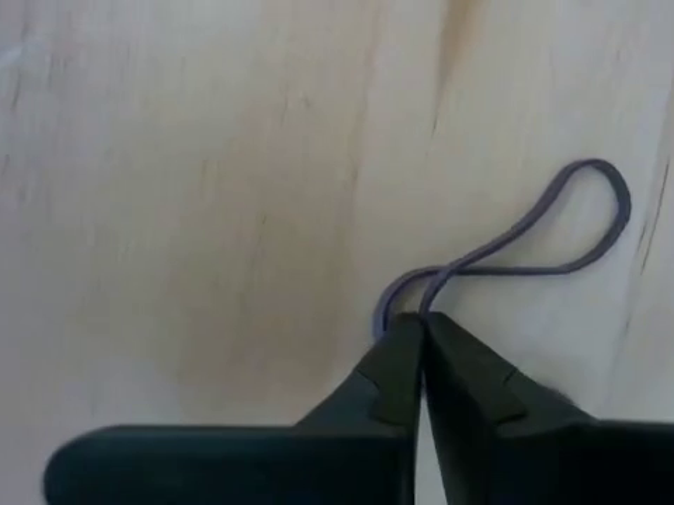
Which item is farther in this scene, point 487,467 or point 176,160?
point 176,160

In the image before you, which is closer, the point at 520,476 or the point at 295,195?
the point at 520,476

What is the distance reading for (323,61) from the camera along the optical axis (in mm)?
84

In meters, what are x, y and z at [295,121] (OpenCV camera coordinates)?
(-0.007, -0.024, 0.085)

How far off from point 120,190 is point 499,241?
3.00 inches

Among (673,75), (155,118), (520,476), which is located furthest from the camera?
(673,75)

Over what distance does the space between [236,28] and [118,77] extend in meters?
0.021

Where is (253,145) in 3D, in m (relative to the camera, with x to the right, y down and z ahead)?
(-0.015, -0.019, 0.084)

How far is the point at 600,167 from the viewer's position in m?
0.103

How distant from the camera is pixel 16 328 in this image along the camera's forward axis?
8.1 centimetres

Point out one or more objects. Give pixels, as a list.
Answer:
- thin dark rubber band (520, 253)

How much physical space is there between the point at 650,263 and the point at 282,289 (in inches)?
3.80

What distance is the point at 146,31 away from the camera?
77 millimetres

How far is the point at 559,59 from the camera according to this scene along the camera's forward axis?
0.095 m

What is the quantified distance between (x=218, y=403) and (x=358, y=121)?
0.202ft

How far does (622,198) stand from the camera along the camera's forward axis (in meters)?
0.106

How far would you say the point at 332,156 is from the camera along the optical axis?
0.288ft

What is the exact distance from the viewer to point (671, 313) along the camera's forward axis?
0.118 metres
